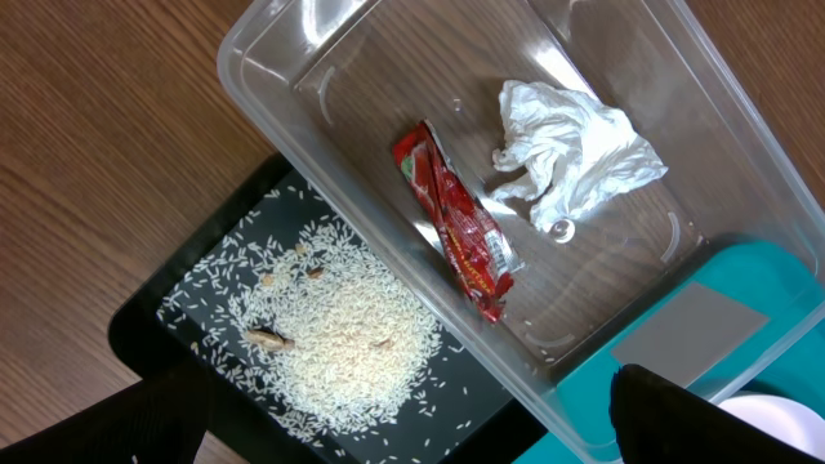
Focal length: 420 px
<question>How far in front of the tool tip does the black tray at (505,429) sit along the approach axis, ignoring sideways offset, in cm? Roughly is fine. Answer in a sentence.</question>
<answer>The along-axis distance from the fingertips to the black tray works out to 16 cm.</answer>
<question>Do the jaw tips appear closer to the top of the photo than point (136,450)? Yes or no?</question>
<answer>Yes.</answer>
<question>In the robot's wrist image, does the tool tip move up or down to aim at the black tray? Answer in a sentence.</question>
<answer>Seen from the hand camera, aiming at the black tray calls for a shift down.</answer>
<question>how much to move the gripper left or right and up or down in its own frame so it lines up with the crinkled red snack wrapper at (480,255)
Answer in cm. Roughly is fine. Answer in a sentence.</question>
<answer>To line the gripper up with the crinkled red snack wrapper at (480,255) in its own frame, it should move 5 cm to the right and 7 cm down.</answer>
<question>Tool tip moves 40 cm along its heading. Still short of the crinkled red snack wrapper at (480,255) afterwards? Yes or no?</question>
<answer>no</answer>
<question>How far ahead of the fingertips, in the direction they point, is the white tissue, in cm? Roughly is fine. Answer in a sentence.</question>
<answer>The along-axis distance from the fingertips to the white tissue works out to 17 cm.</answer>
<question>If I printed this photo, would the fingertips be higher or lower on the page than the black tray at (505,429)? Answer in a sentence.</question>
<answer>In the photo, the fingertips appear higher than the black tray at (505,429).</answer>
